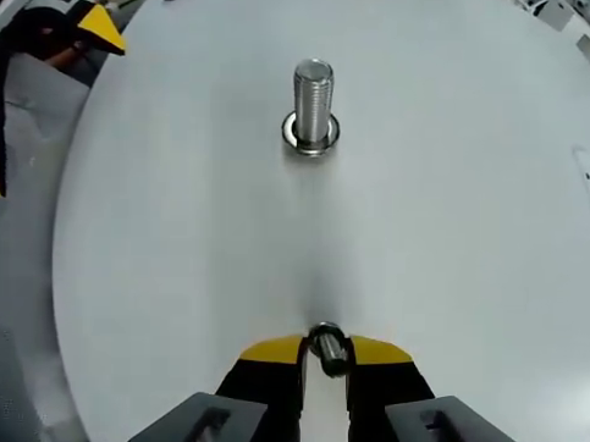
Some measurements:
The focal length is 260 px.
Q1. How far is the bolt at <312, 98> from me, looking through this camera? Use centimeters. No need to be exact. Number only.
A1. 12

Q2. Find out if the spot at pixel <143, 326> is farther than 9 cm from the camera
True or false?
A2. true

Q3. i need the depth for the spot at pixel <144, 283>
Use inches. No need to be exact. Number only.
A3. 6

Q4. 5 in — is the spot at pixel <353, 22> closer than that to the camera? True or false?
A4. false

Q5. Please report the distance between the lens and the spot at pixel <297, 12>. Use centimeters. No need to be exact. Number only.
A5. 22

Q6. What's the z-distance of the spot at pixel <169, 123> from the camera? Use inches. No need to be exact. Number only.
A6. 7

